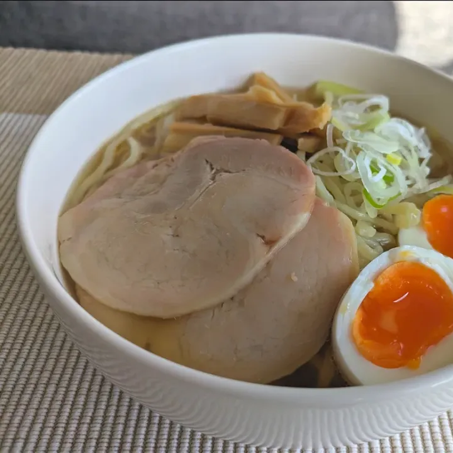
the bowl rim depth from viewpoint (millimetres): 209
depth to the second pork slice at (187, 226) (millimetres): 267
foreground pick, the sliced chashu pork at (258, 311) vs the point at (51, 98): sliced chashu pork at (258, 311)
